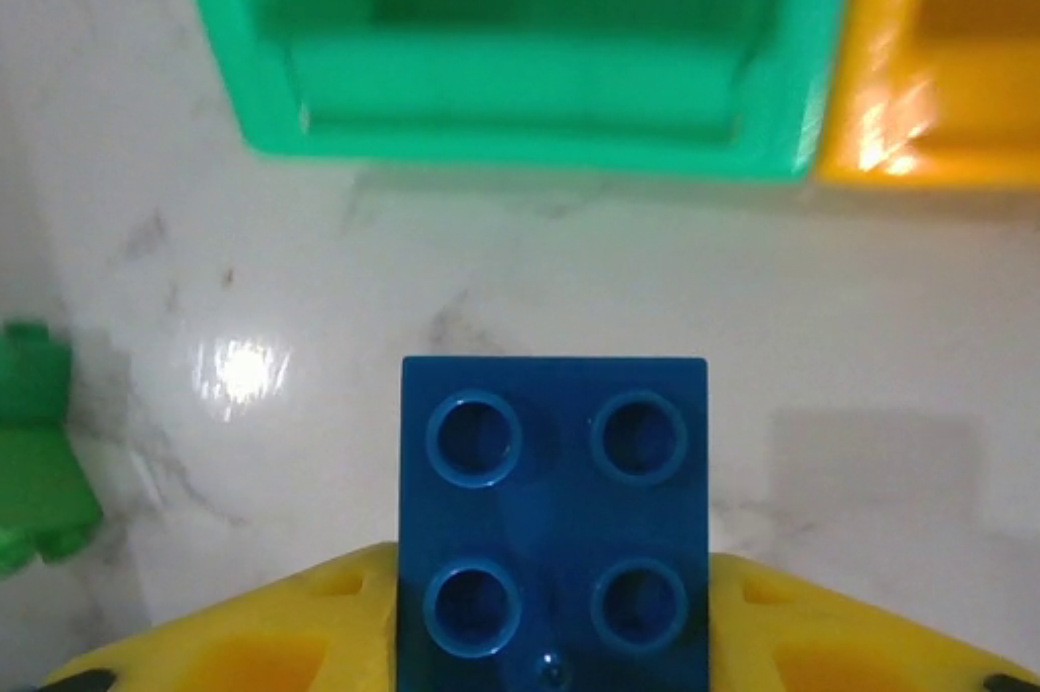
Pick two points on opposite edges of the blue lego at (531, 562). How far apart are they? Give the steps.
Actual span ≈ 3.1 cm
Edge pixels: (399, 562), (707, 562)
Apparent span = 707 - 399 = 308 px
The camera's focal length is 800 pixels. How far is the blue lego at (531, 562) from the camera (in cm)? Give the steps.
Depth = focal length · actual span / apparent span = 800 · 3.1 / 308 = 8.1 cm
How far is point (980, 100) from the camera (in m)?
0.141
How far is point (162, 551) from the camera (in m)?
0.193
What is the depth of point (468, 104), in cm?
16.1
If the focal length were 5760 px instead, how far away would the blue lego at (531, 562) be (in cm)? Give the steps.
Depth = focal length · actual span / apparent span = 5760 · 3.1 / 308 = 58.0 cm
